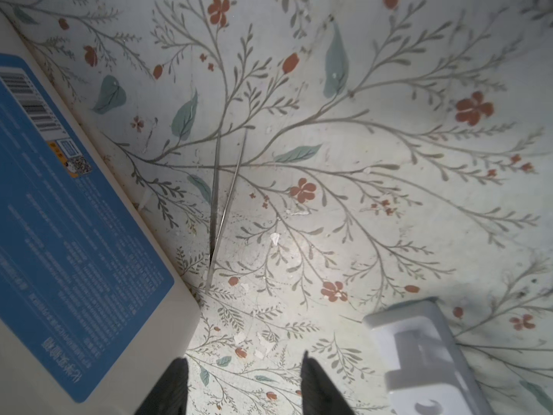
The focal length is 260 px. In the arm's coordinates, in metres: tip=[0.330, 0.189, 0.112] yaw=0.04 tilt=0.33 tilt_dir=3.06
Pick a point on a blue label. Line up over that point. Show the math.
Blue label: pixel (0, 187)
Going straight down, the gripper lands at: (288, 238)
Gap right in the picture ≈ -0.127 m
Gap up in the picture ≈ 0.049 m
Picture right, in the arm's axes = (cos(yaw), sin(yaw)) = (cos(0.04), sin(0.04)) = (0.999, 0.040)
Picture up, in the arm's axes = (-sin(yaw), cos(yaw)) = (-0.040, 0.999)
Move = gap right · picture right + gap up · picture up = -0.127 · (0.999, 0.040) + 0.049 · (-0.040, 0.999) = (-0.129, 0.044) m
Goal = tip + move = (0.330, 0.189) + (-0.129, 0.044) = (0.201, 0.233) m
Length of the move = √((-0.129)² + 0.044²) = 0.136 m
Lined up already (within 0.02 m)? 0.136 ≥ 0.02, so no
